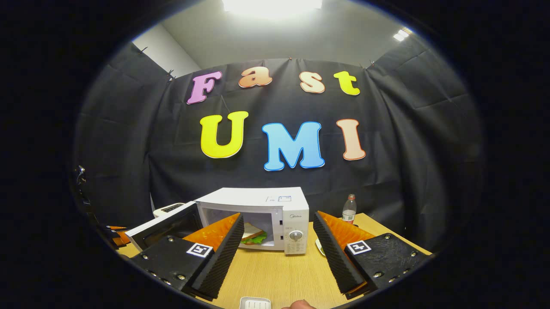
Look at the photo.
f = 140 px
(1) If you stretched a string from pixel (331,212) straight to pixel (363,213), how long would it be? In cm, please. No need to be exact.
Solution: About 25 cm.
(2) Need the farther of pixel (238,218) and pixel (331,212) from the camera.
Solution: Pixel (331,212).
(3) Is pixel (305,200) nearer to the point the photo was taken from than pixel (328,216)?
Solution: Nope.
